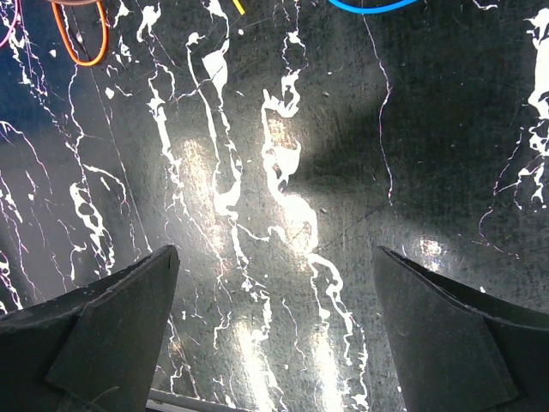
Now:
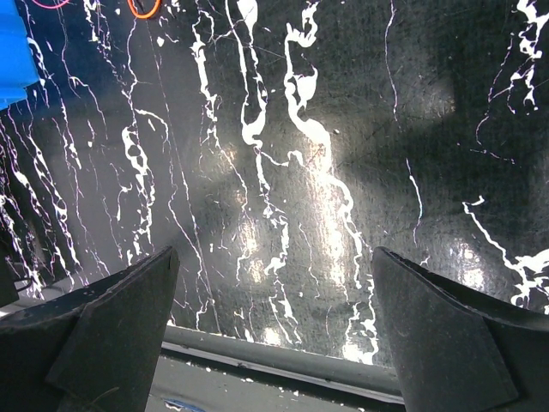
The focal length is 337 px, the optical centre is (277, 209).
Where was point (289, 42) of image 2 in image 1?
[266, 110]
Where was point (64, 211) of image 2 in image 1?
[6, 265]
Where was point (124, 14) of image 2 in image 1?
[62, 57]
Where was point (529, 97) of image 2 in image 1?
[538, 194]
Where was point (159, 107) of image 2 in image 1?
[113, 165]
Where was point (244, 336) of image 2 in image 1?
[224, 401]
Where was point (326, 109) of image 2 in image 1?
[311, 186]
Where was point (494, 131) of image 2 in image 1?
[498, 225]
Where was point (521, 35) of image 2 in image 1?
[532, 131]
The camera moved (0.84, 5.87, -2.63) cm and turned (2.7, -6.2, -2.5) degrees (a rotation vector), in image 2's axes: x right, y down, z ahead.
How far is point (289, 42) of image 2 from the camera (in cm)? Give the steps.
Match in image 1: (266, 110)
Lens distortion: small
Without the rotation = (266, 110) rotated by (-2.7, 6.2, 2.5) degrees = (306, 127)
Disparity in y = 127 - 42 = 85 px
Pixels from centre = 127 - 209 = -82 px
Depth = (focal length * move down - pixels from centre * move ahead) / disparity = (337 * 5.87 - (-82) * (-2.63)) / 85 = (1978.19 - 215.66) / 85 = 1762.53 / 85 = 20.7 cm
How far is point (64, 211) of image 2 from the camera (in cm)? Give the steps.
Match in image 1: (6, 265)
Lens distortion: small
Without the rotation = (6, 265) rotated by (-2.7, 6.2, 2.5) degrees = (57, 266)
Disparity in y = 266 - 211 = 55 px
Pixels from centre = 266 - 209 = 57 px
Depth = (focal length * move down - pixels from centre * move ahead) / disparity = (337 * 5.87 - 57 * (-2.63)) / 55 = (1978.19 - (-149.91)) / 55 = 2128.1 / 55 = 38.7 cm
